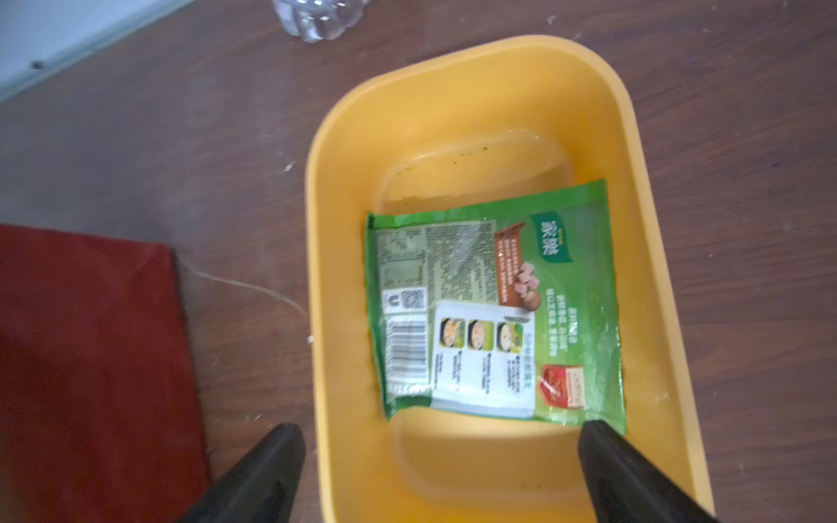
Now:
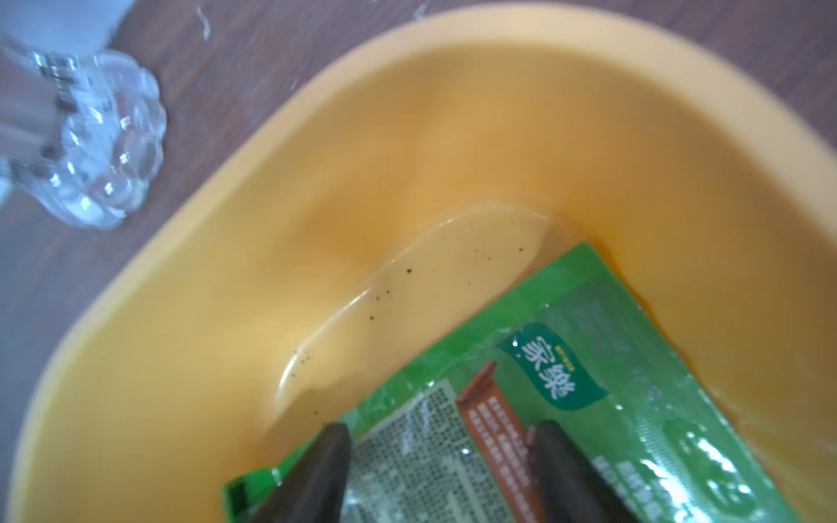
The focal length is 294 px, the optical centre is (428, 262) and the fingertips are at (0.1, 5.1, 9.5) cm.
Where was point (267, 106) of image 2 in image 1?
[440, 23]
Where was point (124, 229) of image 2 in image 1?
[316, 46]
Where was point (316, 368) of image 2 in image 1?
[416, 176]
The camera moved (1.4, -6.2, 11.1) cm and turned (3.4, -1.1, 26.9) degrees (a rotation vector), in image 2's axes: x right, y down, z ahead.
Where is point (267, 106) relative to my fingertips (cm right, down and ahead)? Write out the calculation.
Match in image 1: (440, 23)
Lens distortion: small, but non-square pixels can throw off triangulation
Depth ≈ 13.7 cm
Right of the camera ≈ -7.6 cm
Down from the camera ≈ -6.8 cm
Offset = (right, down, depth) - fingertips = (-7.6, -6.8, 13.7) - (0.1, 5.1, 9.5) = (-7.7, -11.9, 4.2) cm
Between the fingers? no
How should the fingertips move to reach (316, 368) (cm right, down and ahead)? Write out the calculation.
Match in image 1: (416, 176)
Lens distortion: small, but non-square pixels can throw off triangulation
Depth ≈ 12.0 cm
Right of the camera ≈ -4.6 cm
Down from the camera ≈ 4.0 cm
Offset = (right, down, depth) - fingertips = (-4.6, 4.0, 12.0) - (0.1, 5.1, 9.5) = (-4.7, -1.1, 2.5) cm
Between the fingers? no
